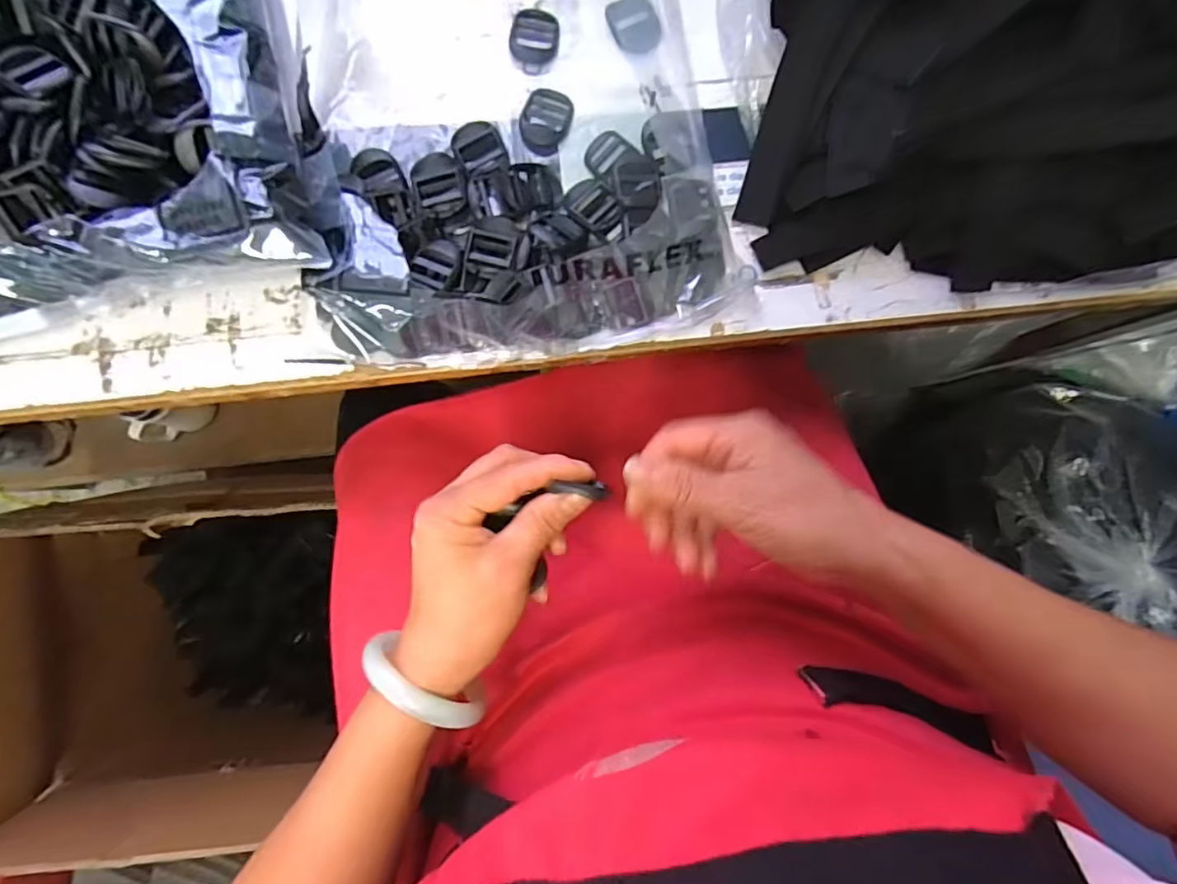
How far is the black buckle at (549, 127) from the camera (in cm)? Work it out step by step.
Edge pixels: (559, 92), (531, 152)
Actual span ~ 4.4 cm
Span in pixels = sqrt((559 - 531)**2 + (152 - 92)**2) = 66 px
Focal length ~ 570 px
Depth = focal length * actual span / span in pixels = 570 * 4.4 / 66 = 38.0 cm
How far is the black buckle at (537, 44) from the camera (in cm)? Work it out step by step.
Edge pixels: (534, 7), (534, 73)
Actual span ~ 4.4 cm
Span in pixels = 73 - 7 = 66 px
Depth = focal length * actual span / span in pixels = 570 * 4.4 / 66 = 38.0 cm
